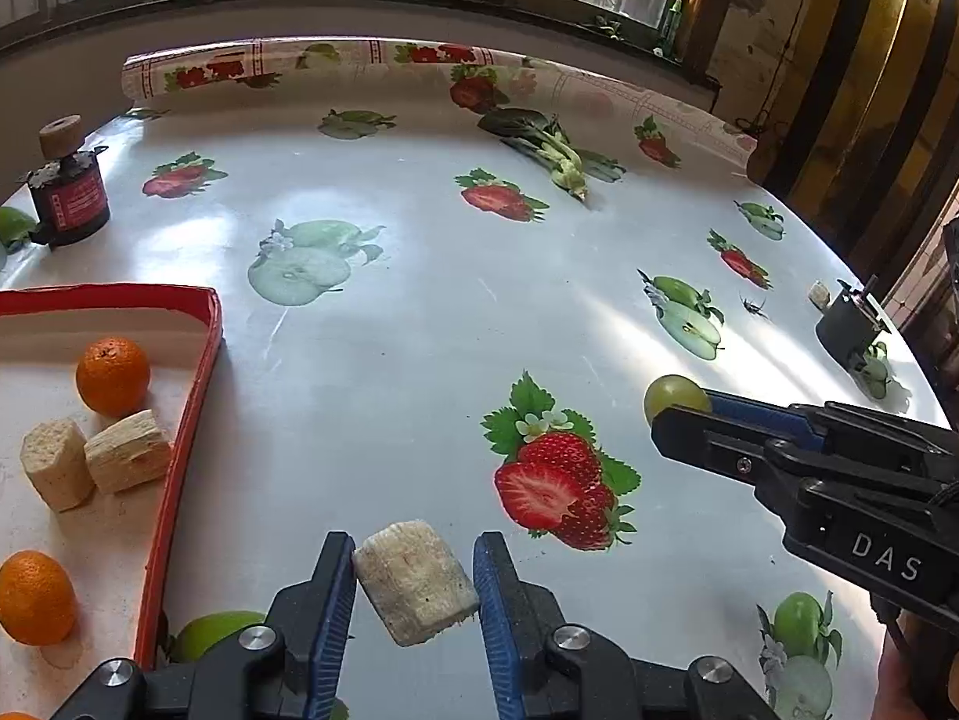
Query: Suppose the pale beige fruit chunk was accidentally set down in the green fruit @ x=676, y=394's spot. To return it, should it go left or right in this view?
Result: left
Query: In a horizontally mirrored copy of this shot, the green fruit @ x=676, y=394 sits on which side of the dark red jar, right or left?
Result: left
Query: If two balls were rolled at equal speed straight from the camera, one to the green fruit @ x=676, y=394 and one to the pale beige fruit chunk, which object would be hit first, the pale beige fruit chunk or the green fruit @ x=676, y=394?
Result: the pale beige fruit chunk
Query: Split the photo with one vertical cut so the dark red jar and the pale beige fruit chunk land in different parts: is the dark red jar in the right or left part?
Result: left
Query: If paint floods the photo upward from the bottom, does the green fruit @ x=676, y=394 stay clear of it longer than the dark red jar?
Result: no
Query: Which statement about distance from the camera is true: the green fruit @ x=676, y=394 is nearer or the pale beige fruit chunk is nearer?
Result: the pale beige fruit chunk is nearer
